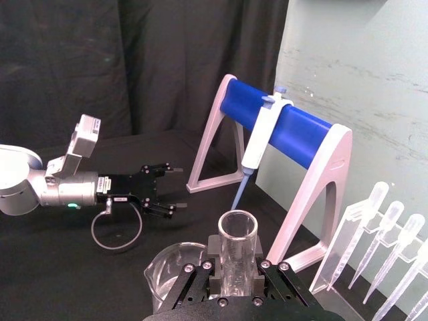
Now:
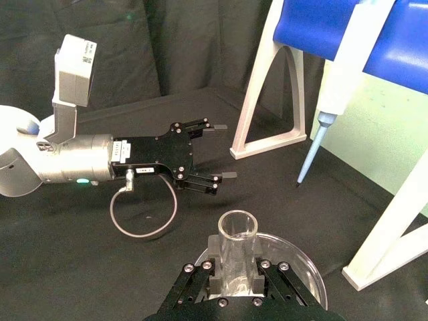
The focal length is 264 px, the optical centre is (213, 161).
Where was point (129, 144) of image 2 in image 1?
[110, 180]
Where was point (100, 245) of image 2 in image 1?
[78, 255]
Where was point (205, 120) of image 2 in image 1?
[167, 164]
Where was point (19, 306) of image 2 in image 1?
[12, 301]
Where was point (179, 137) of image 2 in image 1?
[147, 176]
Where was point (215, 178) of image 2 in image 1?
[171, 207]
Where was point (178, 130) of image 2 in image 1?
[147, 171]
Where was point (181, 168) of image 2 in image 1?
[147, 199]
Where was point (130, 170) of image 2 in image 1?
[109, 199]
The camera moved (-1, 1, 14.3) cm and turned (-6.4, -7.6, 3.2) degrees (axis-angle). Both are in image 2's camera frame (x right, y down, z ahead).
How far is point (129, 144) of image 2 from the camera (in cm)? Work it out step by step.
Same point in image 1: (110, 180)
Lens distortion: small
Without the rotation = (110, 180) rotated by (6.4, 7.6, -3.2) degrees = (149, 155)
Shift in x = 149 − 129 = 20 px
Pixels from centre = 149 − 213 = -64 px
Depth = (focal length × move right − pixels from centre × move ahead) ÷ shift = (264 × (-1) − (-64) × 14.3) ÷ 20 = (-264 − (-915.2)) ÷ 20 = 651.2 ÷ 20 = 32.6 cm
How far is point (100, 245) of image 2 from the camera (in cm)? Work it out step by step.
Same point in image 1: (78, 255)
Lens distortion: small
Without the rotation = (78, 255) rotated by (6.4, 7.6, -3.2) degrees = (127, 225)
Shift in x = 127 − 100 = 27 px
Pixels from centre = 127 − 213 = -86 px
Depth = (focal length × move right − pixels from centre × move ahead) ÷ shift = (264 × (-1) − (-86) × 14.3) ÷ 27 = (-264 − (-1229.8)) ÷ 27 = 965.8 ÷ 27 = 35.8 cm
